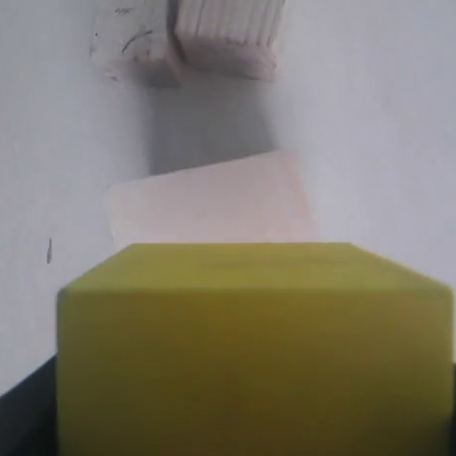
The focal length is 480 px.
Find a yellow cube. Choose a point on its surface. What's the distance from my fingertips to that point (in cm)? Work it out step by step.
Where the fingertips would meet: pixel (244, 352), depth ≈ 12.0 cm
Yellow cube: pixel (212, 358), depth ≈ 7.0 cm
Ahead = object depth − fingertip depth = 7.0 − 12.0 = -5.0 cm
Right of the fingertips ≈ -0.5 cm
Down from the fingertips ≈ -1.3 cm
Distance = √(ahead² + right² + down²) = √((-5.0)² + (-0.5)² + (-1.3)²) = 5.2 cm
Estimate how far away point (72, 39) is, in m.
0.290
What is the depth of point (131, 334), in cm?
7.0
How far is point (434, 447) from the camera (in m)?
0.072
